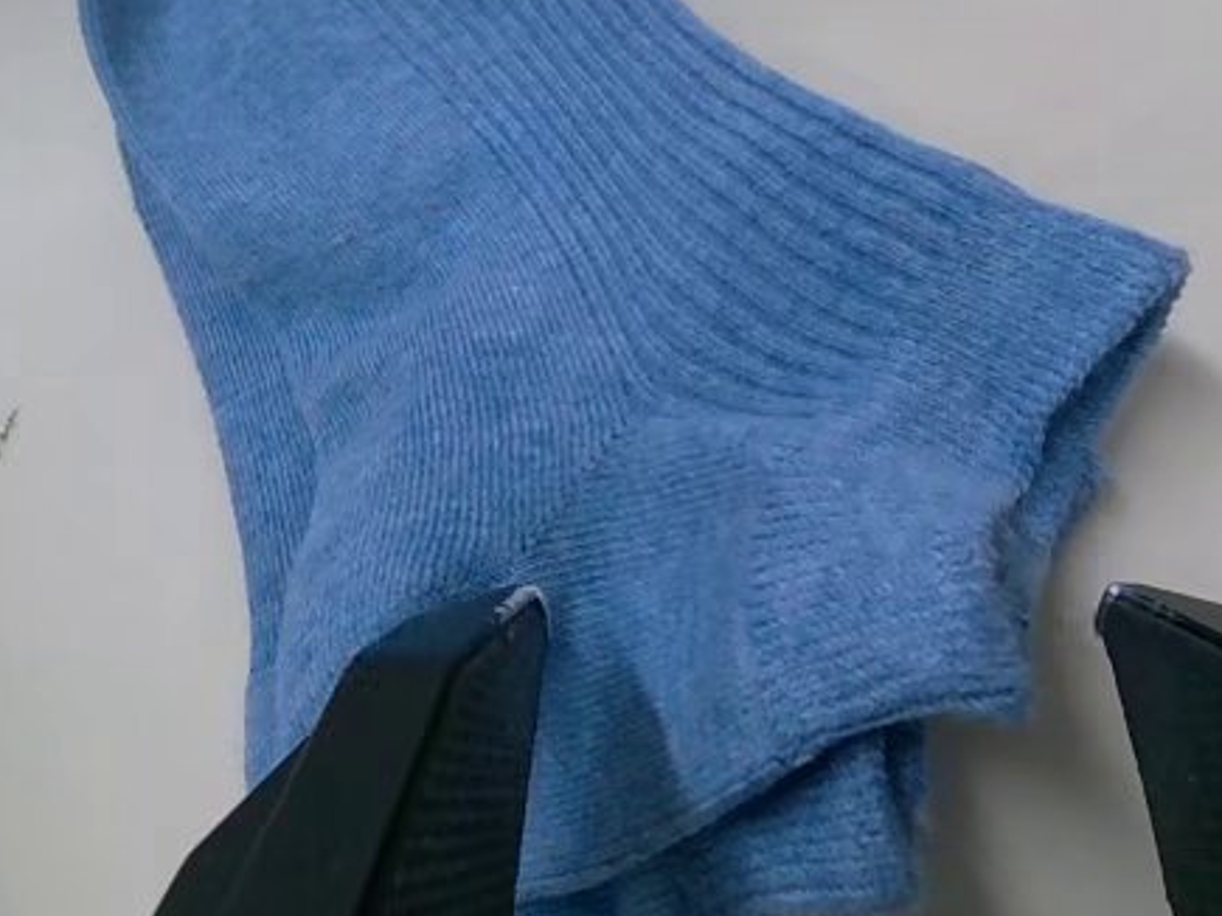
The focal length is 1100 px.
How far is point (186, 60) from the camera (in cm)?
17.9
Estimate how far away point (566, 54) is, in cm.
15.2
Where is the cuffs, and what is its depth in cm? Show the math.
Position in the image: (908, 481)
Opposite edges: (811, 427), (1069, 524)
Size in the image = √((1069 - 811)² + (524 - 427)²) = 276 px
Real size ≈ 2.8 cm
Depth = focal length × real size / size in the image = 1100 × 2.8 / 276 = 11.2 cm
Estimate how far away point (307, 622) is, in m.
0.121
